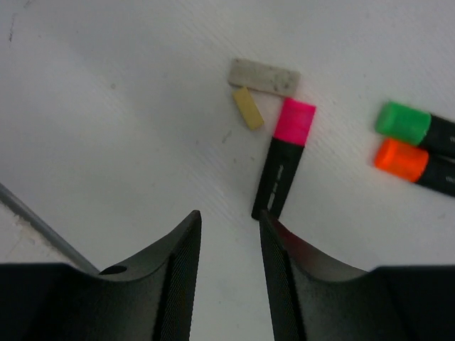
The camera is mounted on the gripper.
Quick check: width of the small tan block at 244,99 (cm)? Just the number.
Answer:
1.3
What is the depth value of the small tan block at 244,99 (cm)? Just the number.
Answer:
21.2
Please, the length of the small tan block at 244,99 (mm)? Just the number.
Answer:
32
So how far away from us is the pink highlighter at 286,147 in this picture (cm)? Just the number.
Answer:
22.0
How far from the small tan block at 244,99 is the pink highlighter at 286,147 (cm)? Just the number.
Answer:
5.0
